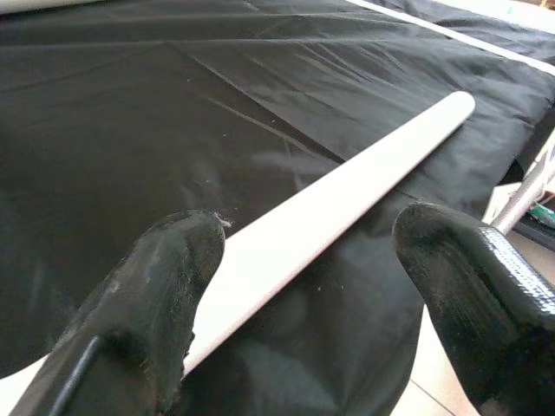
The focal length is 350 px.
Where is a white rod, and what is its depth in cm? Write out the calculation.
Pixel: (347, 186)
Edge pixels: (294, 196), (334, 240)
Size in pixels = √((334 − 294)² + (240 − 196)²) = 59 px
Real size ≈ 3.5 cm
Distance = focal length × real size ÷ size in pixels = 350 × 3.5 ÷ 59 = 20.8 cm
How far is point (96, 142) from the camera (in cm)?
24.5
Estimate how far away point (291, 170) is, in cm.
24.7
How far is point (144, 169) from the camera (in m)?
0.228
